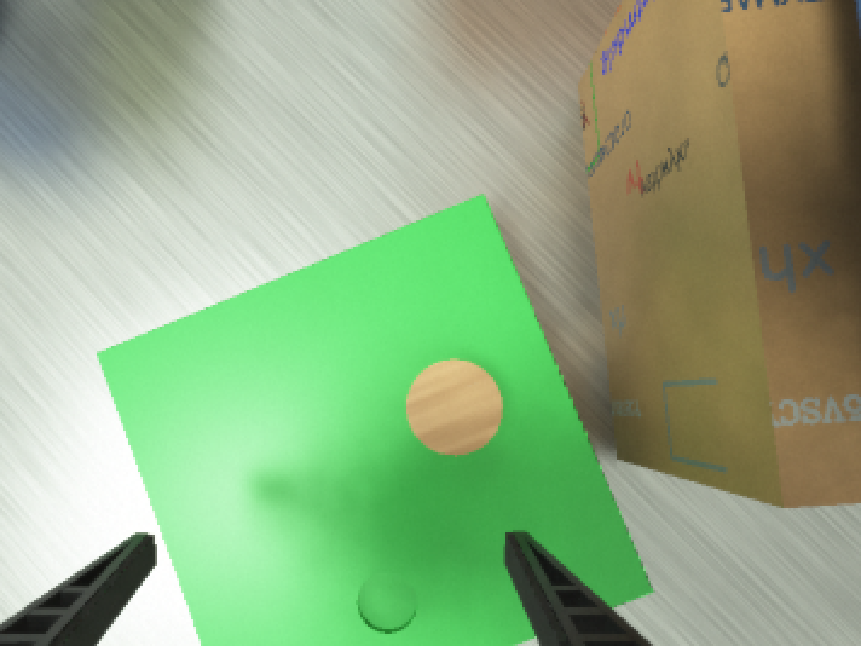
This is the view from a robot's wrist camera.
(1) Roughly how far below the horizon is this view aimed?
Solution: 82 deg
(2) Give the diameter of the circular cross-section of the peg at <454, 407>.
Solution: 25 mm
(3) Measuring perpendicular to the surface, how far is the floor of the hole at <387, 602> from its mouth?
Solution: 3 mm
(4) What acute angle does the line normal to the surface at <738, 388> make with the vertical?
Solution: 90 deg
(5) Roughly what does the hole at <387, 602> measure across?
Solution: 16 mm
